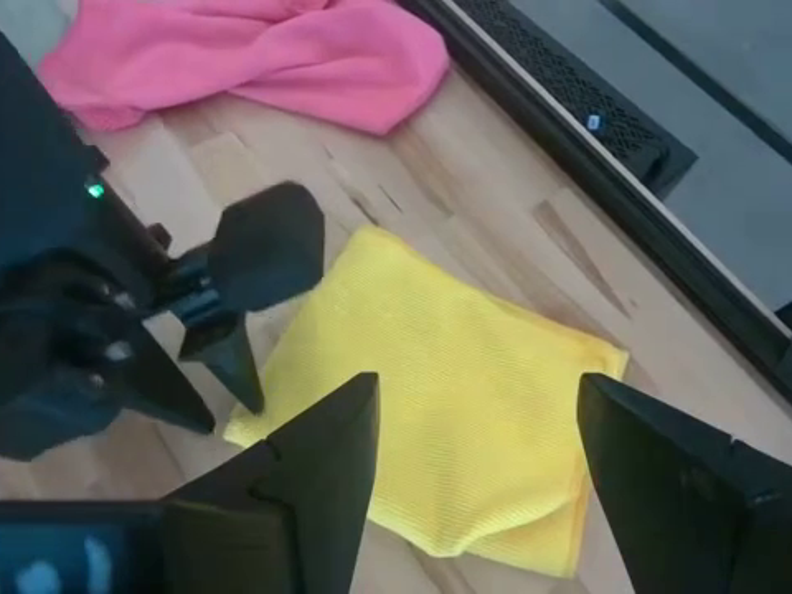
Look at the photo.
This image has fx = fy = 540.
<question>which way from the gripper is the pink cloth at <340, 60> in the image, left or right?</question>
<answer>left</answer>
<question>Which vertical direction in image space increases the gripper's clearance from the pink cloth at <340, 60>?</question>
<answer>down</answer>
